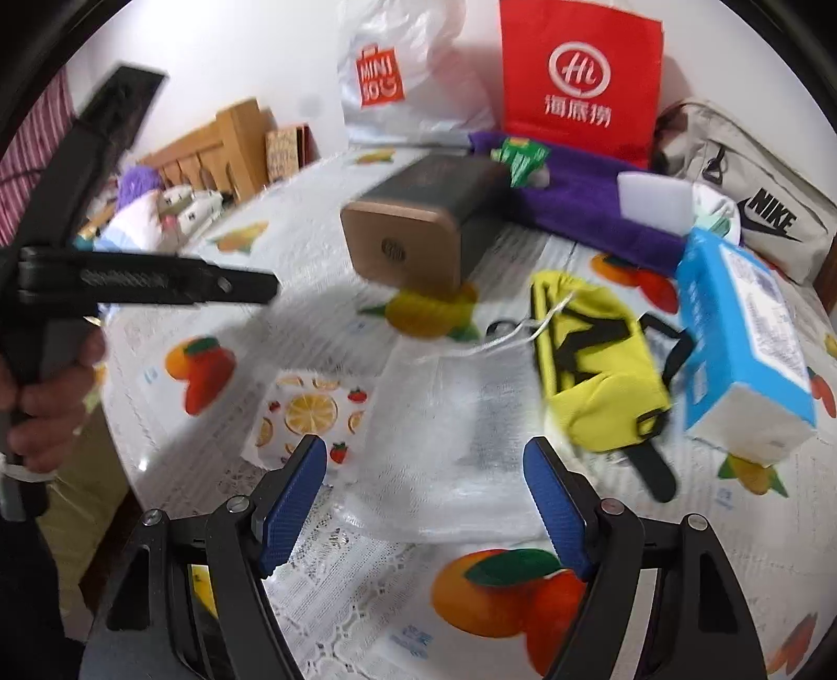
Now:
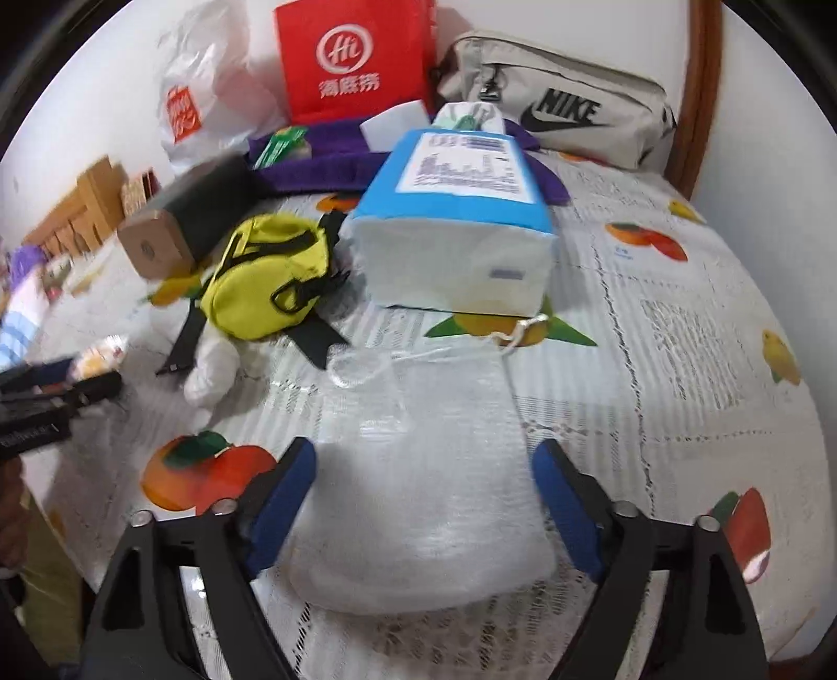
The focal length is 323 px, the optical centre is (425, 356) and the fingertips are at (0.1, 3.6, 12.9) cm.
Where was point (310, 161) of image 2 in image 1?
[582, 207]
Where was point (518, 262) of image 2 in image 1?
[788, 439]
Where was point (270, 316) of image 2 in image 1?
[623, 435]
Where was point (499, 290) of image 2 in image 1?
[763, 448]
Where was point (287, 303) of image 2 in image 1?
[644, 428]
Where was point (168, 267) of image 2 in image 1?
[410, 277]
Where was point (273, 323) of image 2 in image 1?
[622, 441]
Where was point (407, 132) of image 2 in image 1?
[701, 232]
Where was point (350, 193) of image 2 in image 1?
[621, 262]
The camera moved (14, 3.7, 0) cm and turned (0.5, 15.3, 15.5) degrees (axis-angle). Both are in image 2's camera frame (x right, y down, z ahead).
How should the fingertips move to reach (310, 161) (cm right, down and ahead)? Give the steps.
In image 1: (582, 207)
Lens distortion: too large to triangulate
Depth by eye ≈ 24.0 cm
Right of the camera ≈ -10.4 cm
Down from the camera ≈ -17.5 cm
From the fingertips = (right, down, depth) - fingertips = (-10.4, -17.5, 24.0) - (0.1, 3.6, 12.9) = (-10.5, -21.1, 11.1) cm
Is that point where the fingertips would close? no
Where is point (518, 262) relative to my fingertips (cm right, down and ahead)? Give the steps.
In image 1: (788, 439)
Lens distortion: too large to triangulate
Depth by eye ≈ 13.5 cm
Right of the camera ≈ 4.2 cm
Down from the camera ≈ -4.2 cm
From the fingertips = (right, down, depth) - fingertips = (4.2, -4.2, 13.5) - (0.1, 3.6, 12.9) = (4.1, -7.8, 0.6) cm
Is that point where the fingertips would close? no
